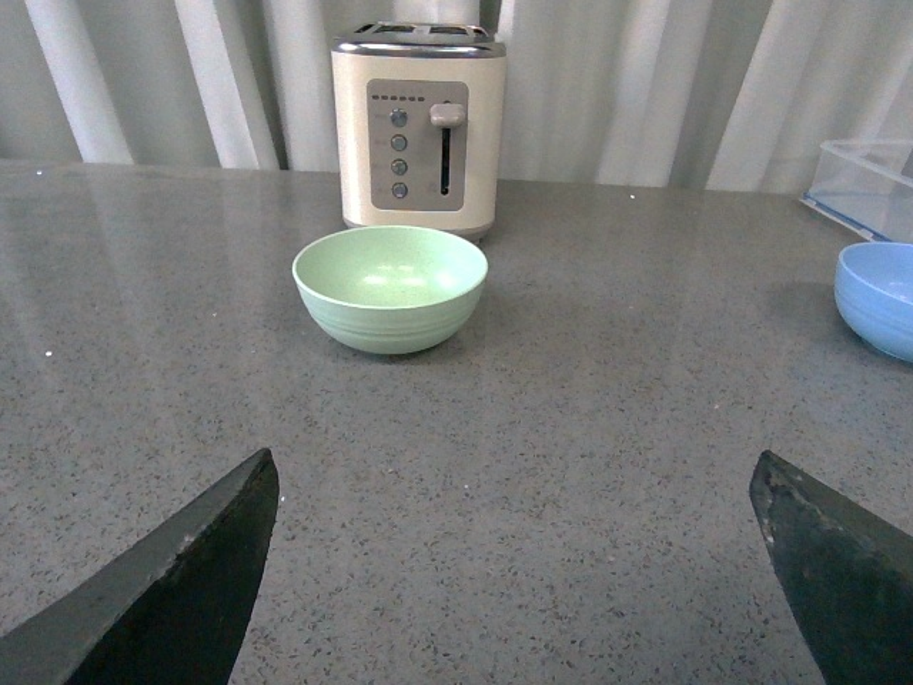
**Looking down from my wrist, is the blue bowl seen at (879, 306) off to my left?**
No

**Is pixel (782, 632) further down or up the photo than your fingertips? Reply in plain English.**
In the photo, pixel (782, 632) appears further down.

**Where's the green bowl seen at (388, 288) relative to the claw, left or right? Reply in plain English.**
The side of the gripper that the green bowl seen at (388, 288) is on is the left.

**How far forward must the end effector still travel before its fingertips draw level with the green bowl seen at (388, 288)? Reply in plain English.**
The approach-axis offset between the TCP and the green bowl seen at (388, 288) is 0.346 metres.

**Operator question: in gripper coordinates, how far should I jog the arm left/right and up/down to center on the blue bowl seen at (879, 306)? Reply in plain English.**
To center the blue bowl seen at (879, 306) on the tool axis, the gripper moves 0.296 metres to the right and 0.105 metres down.

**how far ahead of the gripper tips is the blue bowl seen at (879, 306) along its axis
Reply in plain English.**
Counting only the direction the gripper points, the blue bowl seen at (879, 306) is ahead of the jaw tips by 0.289 metres.

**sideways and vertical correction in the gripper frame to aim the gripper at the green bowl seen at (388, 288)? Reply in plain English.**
The sideways and vertical offset from the gripper's axis to the green bowl seen at (388, 288) is 0.062 metres to the left and 0.118 metres down.

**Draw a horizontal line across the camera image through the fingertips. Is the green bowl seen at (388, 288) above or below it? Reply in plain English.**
In the camera image, the green bowl seen at (388, 288) is above the fingertips.

